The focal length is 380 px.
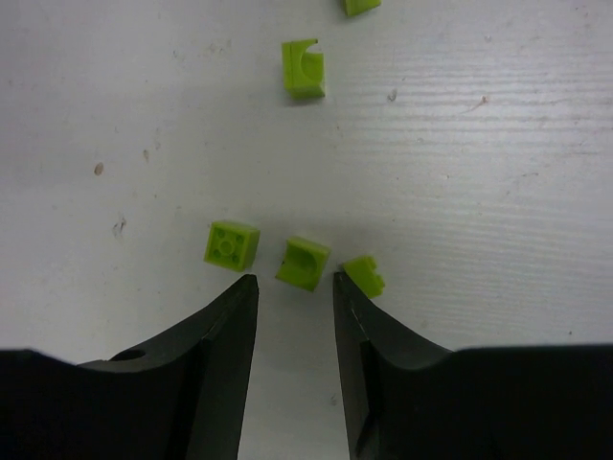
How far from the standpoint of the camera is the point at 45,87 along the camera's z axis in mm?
168

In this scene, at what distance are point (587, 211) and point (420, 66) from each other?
8.0 cm

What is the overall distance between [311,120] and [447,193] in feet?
0.194

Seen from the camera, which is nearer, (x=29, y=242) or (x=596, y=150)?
(x=596, y=150)

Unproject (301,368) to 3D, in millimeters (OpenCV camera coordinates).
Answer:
(-3, 58, 161)

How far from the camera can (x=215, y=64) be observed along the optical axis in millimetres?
153

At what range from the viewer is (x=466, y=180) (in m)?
0.140

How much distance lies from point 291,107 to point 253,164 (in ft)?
0.089

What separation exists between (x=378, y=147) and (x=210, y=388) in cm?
10.4

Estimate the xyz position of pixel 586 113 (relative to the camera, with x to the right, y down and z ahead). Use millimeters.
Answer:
(97, -41, 130)

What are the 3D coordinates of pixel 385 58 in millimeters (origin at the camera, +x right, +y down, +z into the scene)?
(29, -65, 141)

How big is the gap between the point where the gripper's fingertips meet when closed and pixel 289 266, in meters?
0.006

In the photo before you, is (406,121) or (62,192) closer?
(406,121)

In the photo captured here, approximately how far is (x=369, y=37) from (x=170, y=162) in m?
0.094

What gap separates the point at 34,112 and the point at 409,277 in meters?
0.181

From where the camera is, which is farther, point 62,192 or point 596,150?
point 62,192

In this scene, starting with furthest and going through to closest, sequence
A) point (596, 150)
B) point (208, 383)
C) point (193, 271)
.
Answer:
point (193, 271) → point (596, 150) → point (208, 383)

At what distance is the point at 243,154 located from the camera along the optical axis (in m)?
0.155

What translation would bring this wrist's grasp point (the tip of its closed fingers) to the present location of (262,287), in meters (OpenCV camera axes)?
(-0.014, 0.004, 0.011)

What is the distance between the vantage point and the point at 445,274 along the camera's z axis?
0.477 ft

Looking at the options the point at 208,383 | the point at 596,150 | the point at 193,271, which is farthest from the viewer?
the point at 193,271

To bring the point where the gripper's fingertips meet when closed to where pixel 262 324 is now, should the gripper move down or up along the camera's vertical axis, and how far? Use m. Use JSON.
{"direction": "down", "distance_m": 0.020}

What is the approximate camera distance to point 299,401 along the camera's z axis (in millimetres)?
162

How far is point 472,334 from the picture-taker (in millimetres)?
146

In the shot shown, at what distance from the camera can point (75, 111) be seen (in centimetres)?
16.7

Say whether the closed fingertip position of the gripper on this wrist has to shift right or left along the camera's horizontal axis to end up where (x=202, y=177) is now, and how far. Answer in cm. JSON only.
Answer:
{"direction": "left", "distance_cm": 3.9}

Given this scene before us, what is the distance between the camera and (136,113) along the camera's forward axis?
0.530 feet
